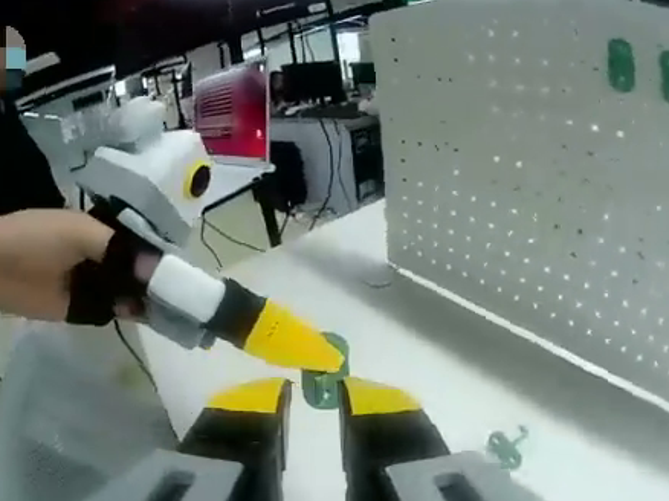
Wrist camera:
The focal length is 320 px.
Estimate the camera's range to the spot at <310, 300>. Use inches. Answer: Roughly 18.3 in
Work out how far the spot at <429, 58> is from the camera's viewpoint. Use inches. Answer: Roughly 11.8 in
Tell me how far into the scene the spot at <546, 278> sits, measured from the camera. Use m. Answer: Roughly 0.300 m
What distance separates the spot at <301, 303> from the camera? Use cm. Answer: Roughly 46.1 cm
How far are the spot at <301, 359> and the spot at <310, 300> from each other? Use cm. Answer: Roughly 32.1 cm
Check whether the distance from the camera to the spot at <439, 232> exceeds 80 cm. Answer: No
